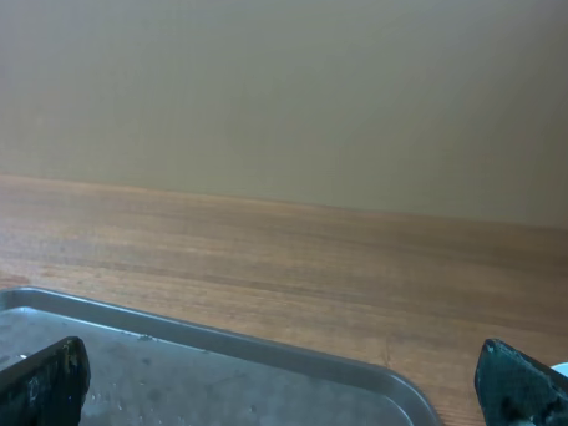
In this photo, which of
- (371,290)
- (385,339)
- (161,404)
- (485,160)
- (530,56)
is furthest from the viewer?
(485,160)

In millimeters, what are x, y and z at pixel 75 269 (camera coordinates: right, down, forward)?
(-229, 62, 442)

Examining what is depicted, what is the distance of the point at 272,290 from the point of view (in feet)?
1.42

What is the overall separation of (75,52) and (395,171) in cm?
49.5

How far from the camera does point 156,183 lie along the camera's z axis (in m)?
0.65

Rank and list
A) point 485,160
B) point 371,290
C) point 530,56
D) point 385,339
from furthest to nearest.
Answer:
point 485,160 → point 530,56 → point 371,290 → point 385,339

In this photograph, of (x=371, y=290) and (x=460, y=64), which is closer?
(x=371, y=290)

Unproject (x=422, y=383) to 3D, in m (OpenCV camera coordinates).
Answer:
(0.114, 0.140, 0.332)

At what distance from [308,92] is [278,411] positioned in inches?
16.28

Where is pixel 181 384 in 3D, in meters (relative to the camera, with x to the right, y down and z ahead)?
(-0.080, 0.133, 0.313)

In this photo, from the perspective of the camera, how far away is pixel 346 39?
20.77 inches

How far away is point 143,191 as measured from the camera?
649mm

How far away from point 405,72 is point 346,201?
0.668 feet

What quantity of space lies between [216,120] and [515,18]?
414 mm

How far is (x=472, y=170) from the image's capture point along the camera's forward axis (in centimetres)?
58.9

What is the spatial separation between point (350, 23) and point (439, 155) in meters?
0.22

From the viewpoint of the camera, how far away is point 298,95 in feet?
1.86

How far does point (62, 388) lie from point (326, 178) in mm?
552

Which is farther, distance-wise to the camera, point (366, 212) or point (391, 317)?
point (366, 212)

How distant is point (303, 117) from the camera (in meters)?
0.58

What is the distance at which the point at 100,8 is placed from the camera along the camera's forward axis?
1.774 ft

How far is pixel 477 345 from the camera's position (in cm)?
37.4

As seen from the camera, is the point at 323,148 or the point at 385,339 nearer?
the point at 385,339
